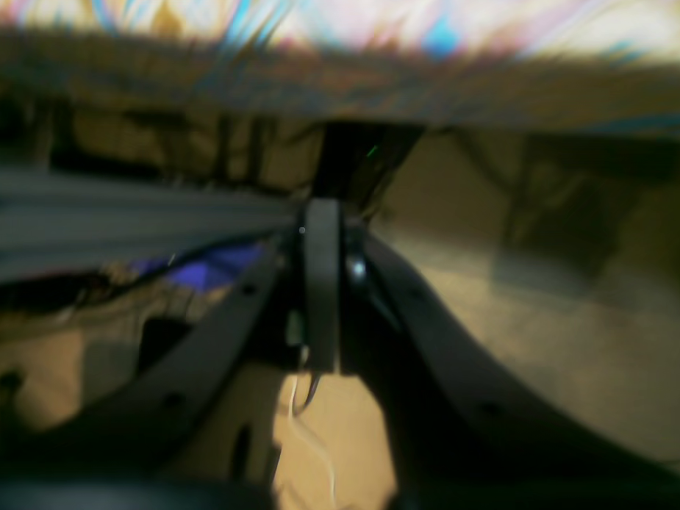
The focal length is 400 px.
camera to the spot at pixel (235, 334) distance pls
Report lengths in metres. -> Its depth is about 0.070 metres.
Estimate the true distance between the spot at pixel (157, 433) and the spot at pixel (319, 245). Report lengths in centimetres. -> Roughly 5.4 centimetres in a straight line.
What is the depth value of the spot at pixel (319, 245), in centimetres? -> Close to 9.5 centimetres.
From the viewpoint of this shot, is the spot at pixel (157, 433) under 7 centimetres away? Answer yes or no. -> yes
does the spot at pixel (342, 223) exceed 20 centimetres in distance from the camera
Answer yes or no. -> no
